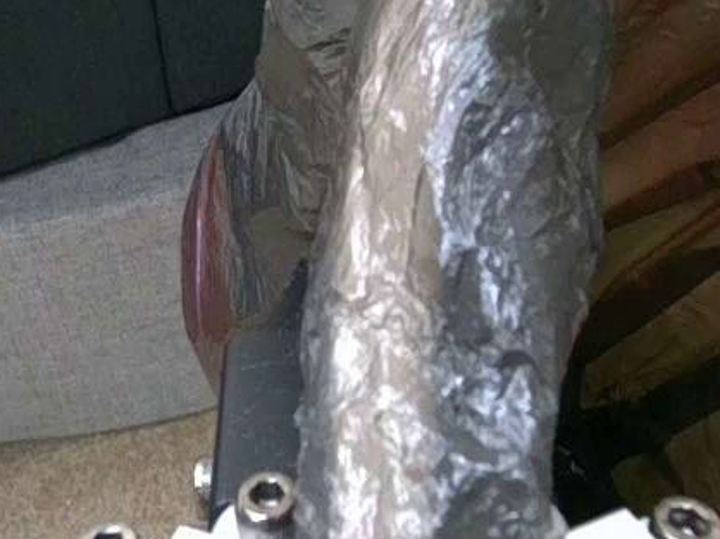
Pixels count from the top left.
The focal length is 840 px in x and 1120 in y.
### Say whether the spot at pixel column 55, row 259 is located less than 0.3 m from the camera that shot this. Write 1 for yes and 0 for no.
0

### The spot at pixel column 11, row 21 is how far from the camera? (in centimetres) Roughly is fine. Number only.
40

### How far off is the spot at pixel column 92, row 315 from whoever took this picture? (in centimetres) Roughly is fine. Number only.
51

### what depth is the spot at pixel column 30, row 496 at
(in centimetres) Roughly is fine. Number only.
54

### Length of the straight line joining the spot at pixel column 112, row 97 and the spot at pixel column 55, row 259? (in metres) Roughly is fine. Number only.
0.09

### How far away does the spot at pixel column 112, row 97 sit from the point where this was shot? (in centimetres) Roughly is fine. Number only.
45

